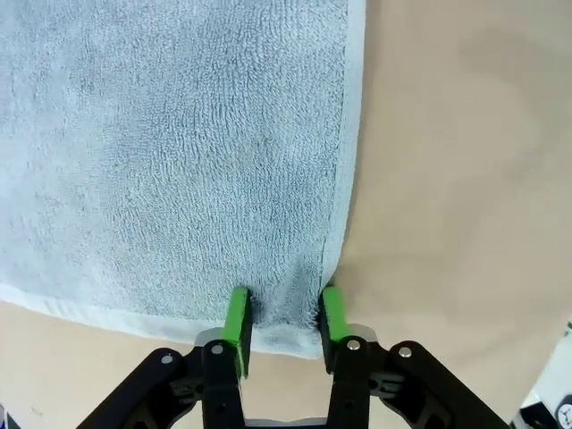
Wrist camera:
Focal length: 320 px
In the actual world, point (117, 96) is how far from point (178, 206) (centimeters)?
5.7 centimeters
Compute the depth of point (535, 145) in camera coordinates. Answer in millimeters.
121 millimeters
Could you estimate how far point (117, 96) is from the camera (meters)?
0.122 meters
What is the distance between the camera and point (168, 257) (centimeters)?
15.0 centimeters
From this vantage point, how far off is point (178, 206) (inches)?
5.5 inches
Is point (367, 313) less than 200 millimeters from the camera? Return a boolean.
true
